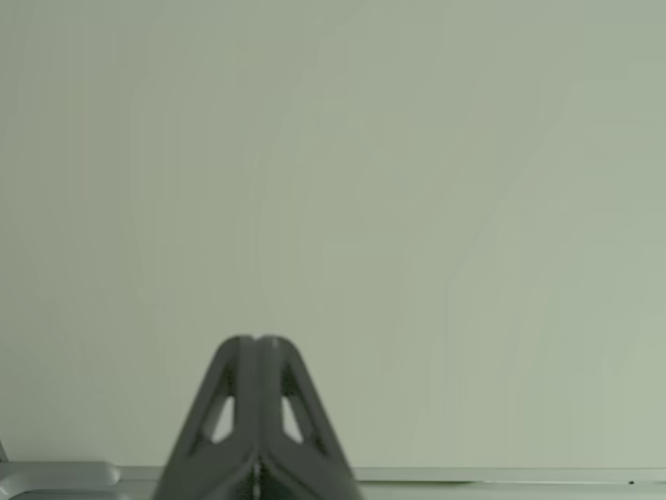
* **more distant: the surface at 260,10 or the surface at 112,443:** The surface at 112,443.
* **depth of the surface at 218,194:** 27.3 in.
* **the surface at 112,443 → the surface at 489,294 length:** 20.1 in.
* **the surface at 203,259 distance from viewpoint:** 28.4 in.
* **the surface at 489,294 distance from lens:** 29.2 in.
